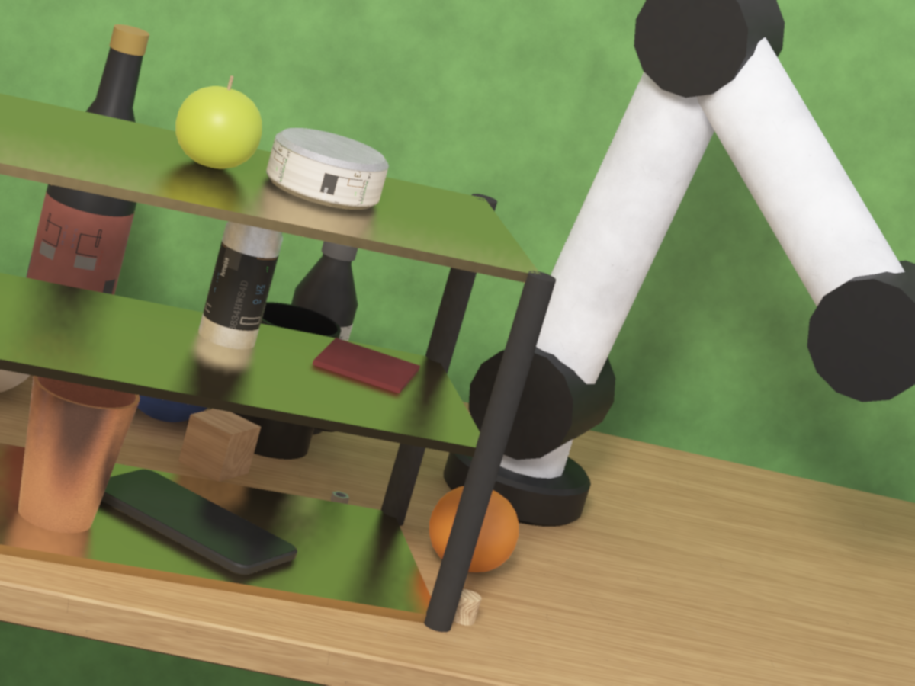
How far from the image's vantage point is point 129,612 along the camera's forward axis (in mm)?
1701

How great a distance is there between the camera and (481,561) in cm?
190.4

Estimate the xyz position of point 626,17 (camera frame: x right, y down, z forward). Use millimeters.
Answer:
(162, -311, 2344)

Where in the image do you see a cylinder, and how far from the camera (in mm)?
(467,607), 1826 mm

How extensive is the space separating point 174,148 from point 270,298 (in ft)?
2.01

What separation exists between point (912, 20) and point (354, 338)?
62.6 centimetres

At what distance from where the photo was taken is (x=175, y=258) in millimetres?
2371

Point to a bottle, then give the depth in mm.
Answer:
(240, 286), 1816 mm

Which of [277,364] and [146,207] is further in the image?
[146,207]

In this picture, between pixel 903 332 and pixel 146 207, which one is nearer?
pixel 903 332

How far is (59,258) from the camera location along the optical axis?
2052mm

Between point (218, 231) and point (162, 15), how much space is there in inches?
8.53

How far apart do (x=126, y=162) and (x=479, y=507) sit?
35.4 centimetres

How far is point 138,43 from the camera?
6.635 ft

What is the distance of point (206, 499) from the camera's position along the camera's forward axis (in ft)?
6.17

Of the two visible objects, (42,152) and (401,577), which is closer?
(42,152)

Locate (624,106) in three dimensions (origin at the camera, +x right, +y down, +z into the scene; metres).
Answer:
(0.161, -0.229, 2.373)

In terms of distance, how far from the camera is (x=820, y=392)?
98.24 inches

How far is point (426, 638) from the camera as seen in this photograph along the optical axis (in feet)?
5.87
